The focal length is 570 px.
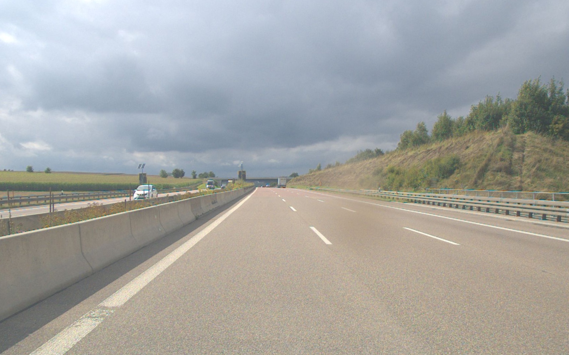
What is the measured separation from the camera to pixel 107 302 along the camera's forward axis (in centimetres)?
729

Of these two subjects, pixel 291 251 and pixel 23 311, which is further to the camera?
pixel 291 251

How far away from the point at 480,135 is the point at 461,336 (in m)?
67.9

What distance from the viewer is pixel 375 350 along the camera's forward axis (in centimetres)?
523

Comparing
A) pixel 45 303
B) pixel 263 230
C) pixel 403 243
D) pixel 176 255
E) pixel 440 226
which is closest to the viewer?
pixel 45 303

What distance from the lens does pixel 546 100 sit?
214ft

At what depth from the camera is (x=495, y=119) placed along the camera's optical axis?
2918 inches

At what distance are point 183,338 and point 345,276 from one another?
14.7 ft

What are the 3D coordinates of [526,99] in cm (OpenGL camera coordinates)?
(2778, 850, -6522)

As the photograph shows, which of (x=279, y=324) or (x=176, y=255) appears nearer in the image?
(x=279, y=324)

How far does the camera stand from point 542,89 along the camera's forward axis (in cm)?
6667

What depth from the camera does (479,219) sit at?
2653cm

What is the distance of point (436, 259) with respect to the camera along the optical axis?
11.9 meters

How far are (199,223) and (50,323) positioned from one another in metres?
15.2

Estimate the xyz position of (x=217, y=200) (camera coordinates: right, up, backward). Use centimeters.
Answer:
(-414, -134, -3506)

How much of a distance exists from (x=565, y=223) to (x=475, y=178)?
3200cm

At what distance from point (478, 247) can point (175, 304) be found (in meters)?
9.62

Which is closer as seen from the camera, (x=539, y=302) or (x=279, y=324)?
(x=279, y=324)

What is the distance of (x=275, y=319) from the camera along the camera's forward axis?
6497mm

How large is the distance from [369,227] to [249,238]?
20.4ft

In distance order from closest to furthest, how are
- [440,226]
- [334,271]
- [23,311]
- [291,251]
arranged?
[23,311]
[334,271]
[291,251]
[440,226]

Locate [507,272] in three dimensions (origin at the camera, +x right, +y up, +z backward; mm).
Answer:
(4031, -1644, -10281)

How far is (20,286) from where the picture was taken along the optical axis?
690 centimetres
